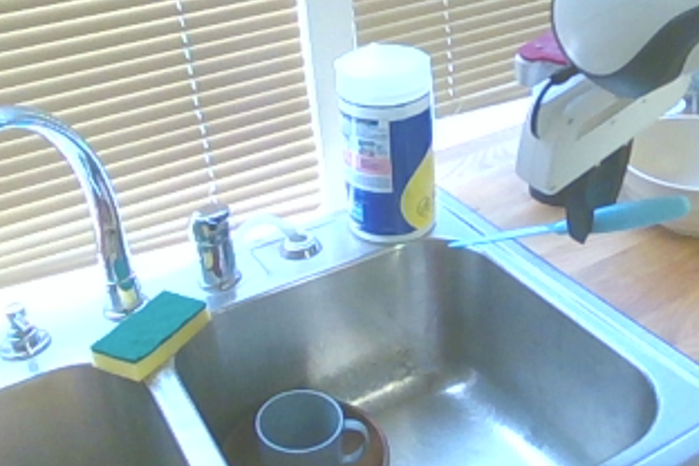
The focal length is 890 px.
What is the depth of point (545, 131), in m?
0.646
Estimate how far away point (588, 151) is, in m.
0.686
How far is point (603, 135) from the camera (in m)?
0.695
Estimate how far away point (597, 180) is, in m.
0.735
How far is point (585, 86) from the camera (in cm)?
66.0
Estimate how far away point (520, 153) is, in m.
0.668
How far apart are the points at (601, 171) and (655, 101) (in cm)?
7.3
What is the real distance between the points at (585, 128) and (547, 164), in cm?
4.7
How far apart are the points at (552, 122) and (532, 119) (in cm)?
1.5
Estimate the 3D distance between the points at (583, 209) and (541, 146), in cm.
12.8
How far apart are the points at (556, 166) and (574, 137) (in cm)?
2.6
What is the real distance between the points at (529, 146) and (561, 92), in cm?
4.6
